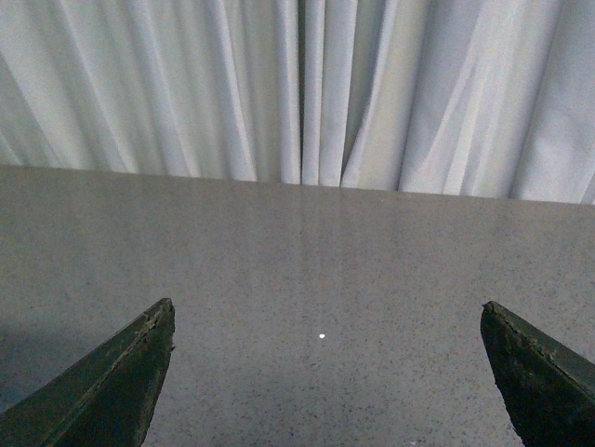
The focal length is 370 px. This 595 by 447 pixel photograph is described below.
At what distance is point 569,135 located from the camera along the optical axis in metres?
0.531

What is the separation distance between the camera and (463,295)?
43.5cm

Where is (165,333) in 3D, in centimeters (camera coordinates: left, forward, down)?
(3.3, 9.1, 2.6)

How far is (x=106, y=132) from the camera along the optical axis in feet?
2.392

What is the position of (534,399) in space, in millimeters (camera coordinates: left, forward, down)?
(-51, 79, 37)

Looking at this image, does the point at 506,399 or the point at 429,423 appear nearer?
the point at 506,399

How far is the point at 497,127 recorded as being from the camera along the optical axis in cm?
57.3

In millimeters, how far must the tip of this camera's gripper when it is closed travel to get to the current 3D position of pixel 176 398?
292

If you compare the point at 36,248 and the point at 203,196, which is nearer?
the point at 36,248

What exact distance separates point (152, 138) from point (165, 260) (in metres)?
0.341

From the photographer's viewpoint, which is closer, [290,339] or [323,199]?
[290,339]

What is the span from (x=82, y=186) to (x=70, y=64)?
0.226 m

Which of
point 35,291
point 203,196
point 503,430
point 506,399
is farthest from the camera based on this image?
point 203,196

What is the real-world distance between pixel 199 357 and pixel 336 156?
1.329ft

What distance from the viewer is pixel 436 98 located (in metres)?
0.540

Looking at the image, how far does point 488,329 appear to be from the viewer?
9.6 centimetres

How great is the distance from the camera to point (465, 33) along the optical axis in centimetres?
47.6

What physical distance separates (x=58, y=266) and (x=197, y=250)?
18.9 cm

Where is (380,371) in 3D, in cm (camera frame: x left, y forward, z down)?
(-7.9, 35.2, 13.7)

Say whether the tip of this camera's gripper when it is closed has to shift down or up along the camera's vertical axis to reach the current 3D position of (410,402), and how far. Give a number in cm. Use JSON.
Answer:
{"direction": "down", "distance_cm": 13.1}

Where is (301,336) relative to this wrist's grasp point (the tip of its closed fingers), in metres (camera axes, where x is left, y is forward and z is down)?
(0.004, 0.290, 0.092)

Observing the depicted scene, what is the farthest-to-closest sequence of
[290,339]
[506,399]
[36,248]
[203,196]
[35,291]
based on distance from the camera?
1. [203,196]
2. [36,248]
3. [35,291]
4. [290,339]
5. [506,399]

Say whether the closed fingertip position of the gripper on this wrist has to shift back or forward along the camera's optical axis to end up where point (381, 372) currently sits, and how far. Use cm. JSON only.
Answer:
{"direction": "forward", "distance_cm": 25.0}

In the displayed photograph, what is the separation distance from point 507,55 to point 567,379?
563mm

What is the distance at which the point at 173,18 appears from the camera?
603 mm

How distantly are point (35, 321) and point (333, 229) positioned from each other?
39.8 cm

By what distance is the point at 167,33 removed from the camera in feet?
2.010
